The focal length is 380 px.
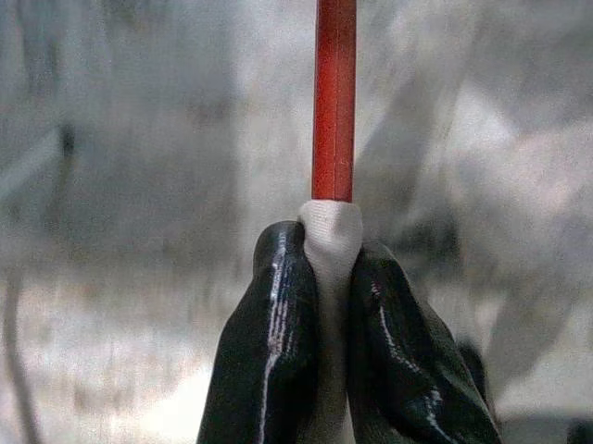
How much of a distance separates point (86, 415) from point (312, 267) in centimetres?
74.4

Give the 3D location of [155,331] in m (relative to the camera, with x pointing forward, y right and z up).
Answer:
(0.664, -0.258, -0.196)

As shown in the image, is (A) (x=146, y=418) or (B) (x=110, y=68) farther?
(B) (x=110, y=68)

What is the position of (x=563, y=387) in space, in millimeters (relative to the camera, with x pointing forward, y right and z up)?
(651, 464, -290)

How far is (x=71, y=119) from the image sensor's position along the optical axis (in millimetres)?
812

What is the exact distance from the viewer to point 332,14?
0.271 ft

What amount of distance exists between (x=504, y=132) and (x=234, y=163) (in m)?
0.55

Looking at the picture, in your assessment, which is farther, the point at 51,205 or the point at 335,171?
the point at 51,205

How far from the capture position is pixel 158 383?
2.118 ft

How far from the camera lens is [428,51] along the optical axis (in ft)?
2.58

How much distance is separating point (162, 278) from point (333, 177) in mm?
669

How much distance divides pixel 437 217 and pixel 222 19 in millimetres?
626

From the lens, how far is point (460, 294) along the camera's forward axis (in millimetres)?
679

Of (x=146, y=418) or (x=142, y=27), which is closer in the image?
(x=146, y=418)

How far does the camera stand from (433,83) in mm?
771

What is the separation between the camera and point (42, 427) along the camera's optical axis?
2.076ft

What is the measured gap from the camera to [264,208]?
713 mm

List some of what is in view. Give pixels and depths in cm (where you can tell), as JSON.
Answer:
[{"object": "red hanger", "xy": [334, 103]}, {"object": "white cloth", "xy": [332, 230], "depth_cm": 7.6}]
